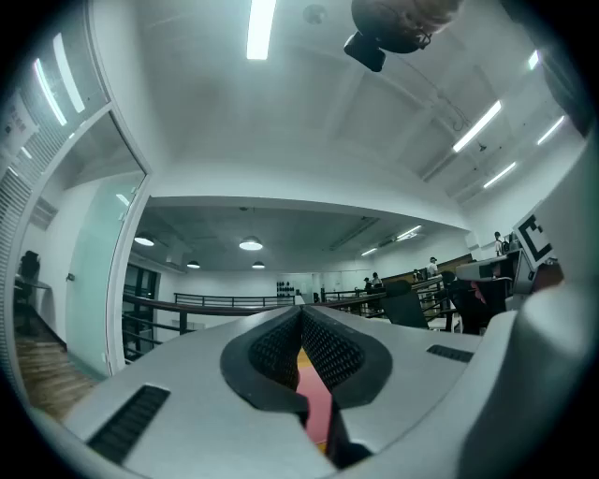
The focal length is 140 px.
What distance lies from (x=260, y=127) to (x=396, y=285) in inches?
124.10

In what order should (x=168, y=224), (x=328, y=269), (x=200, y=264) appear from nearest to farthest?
1. (x=168, y=224)
2. (x=200, y=264)
3. (x=328, y=269)

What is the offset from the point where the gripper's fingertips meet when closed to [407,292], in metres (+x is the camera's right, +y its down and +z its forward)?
(1.225, 0.593, 1.192)

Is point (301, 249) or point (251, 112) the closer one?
point (251, 112)

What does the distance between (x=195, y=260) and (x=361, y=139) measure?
6294 mm

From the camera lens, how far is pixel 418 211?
7.862 ft

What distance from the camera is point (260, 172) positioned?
181.3cm

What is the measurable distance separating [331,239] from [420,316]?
4441 millimetres

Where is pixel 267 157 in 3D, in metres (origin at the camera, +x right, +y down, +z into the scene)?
(-0.481, -1.182, 1.936)

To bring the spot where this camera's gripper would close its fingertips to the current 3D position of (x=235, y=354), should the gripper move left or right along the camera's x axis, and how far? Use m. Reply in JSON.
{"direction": "left", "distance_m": 0.035}

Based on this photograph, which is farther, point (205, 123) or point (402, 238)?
point (402, 238)

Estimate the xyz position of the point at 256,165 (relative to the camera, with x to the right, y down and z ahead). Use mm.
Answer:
(-604, -1015, 1847)

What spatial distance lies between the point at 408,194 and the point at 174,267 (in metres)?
6.89

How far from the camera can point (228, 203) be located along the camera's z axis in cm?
170.2

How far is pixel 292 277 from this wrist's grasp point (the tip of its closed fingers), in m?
5.96

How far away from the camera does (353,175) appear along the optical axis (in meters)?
2.24

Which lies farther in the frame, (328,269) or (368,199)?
(328,269)

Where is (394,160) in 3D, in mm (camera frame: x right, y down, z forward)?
(2309, -1828, 2781)

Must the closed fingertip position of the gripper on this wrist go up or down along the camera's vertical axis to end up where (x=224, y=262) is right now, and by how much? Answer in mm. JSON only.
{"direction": "down", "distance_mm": 958}

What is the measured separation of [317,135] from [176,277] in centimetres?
641.8

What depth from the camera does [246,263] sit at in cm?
515.8

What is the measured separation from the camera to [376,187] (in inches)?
89.84

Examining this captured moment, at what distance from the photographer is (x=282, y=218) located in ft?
12.89

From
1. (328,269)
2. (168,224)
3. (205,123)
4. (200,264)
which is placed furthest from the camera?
(328,269)

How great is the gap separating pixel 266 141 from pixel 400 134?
106.33 inches

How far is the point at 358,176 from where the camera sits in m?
2.27

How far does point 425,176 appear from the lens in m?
2.88
